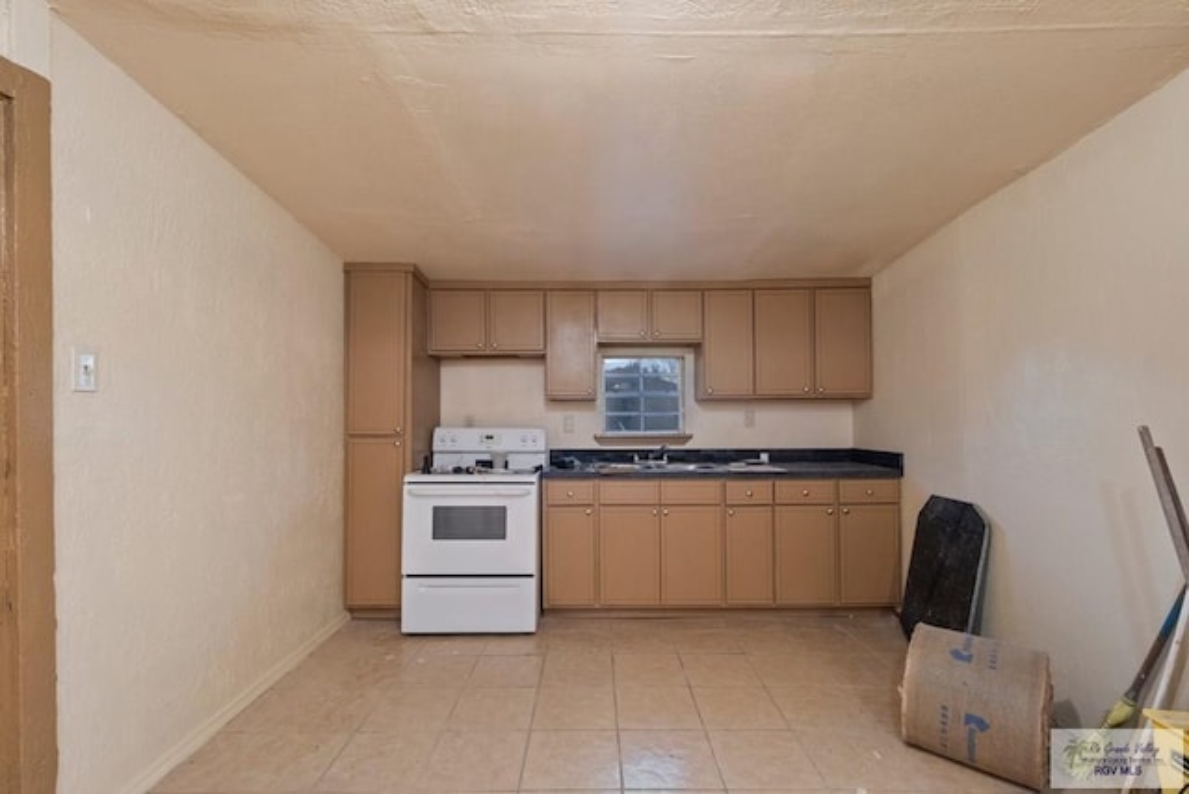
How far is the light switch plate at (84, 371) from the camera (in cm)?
160.6
